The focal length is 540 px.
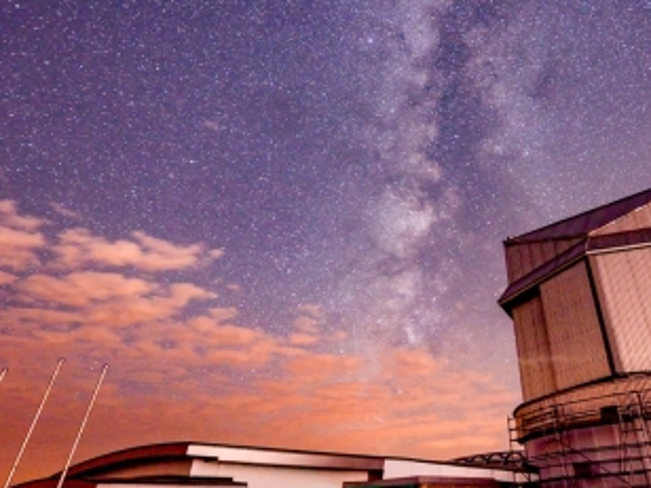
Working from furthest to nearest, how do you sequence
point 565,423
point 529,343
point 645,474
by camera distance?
point 529,343
point 565,423
point 645,474

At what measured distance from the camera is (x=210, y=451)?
20222 mm

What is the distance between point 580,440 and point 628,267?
7.35 metres

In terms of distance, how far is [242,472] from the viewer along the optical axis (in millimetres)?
20876

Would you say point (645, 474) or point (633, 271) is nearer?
point (645, 474)

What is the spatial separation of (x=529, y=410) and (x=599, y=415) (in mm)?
4599

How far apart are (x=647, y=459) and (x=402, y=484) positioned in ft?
29.3

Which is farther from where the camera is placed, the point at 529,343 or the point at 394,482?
the point at 529,343

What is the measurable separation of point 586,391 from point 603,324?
280cm

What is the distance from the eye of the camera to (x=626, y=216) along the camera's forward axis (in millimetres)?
22591

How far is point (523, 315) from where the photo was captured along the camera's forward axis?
26.8m

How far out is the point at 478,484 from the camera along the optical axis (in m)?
21.6

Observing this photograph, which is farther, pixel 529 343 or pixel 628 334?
pixel 529 343

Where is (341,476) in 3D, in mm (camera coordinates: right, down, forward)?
(933, 9065, 22351)

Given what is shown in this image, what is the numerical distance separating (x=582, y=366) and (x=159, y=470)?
16631 mm

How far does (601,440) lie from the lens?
64.2ft

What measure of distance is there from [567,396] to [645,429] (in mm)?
3895

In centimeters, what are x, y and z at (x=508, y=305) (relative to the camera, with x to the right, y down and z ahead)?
(994, 333, 2783)

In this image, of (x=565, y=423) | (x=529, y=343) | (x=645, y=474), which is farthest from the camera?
(x=529, y=343)

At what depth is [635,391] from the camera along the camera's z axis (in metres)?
18.7

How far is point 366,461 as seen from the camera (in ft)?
72.3

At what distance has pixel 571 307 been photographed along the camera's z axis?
2286 cm

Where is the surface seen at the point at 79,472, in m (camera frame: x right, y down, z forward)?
(-9.57, 9.24, 25.75)
